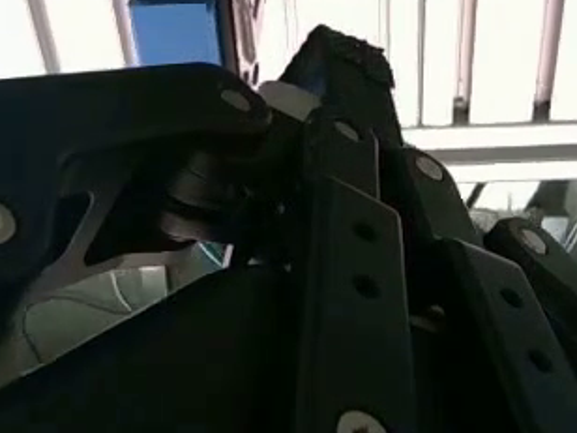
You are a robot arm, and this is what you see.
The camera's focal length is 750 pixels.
[request] From where the camera sits, does point column 68, row 126 lie nearer than point column 293, row 38? Return a boolean.
[reply] True
[request] From where the camera sits, does point column 553, row 368 lie nearer than point column 369, row 25? Return a boolean.
[reply] True
[request] From where the camera sits, does point column 162, row 171 lie nearer than point column 576, row 250? Return a boolean.
[reply] True
[request] Measure the straight-line distance from point column 162, row 171 to point column 132, row 387. (in centimetres)
[reply] 4.0 cm
[request] How far off is point column 132, row 387 from whoever took this picture, in centimetres?
[reply] 7.0 cm
[request] How far is point column 293, row 38 to point column 68, row 126, in centimetres?
[reply] 26.8 cm
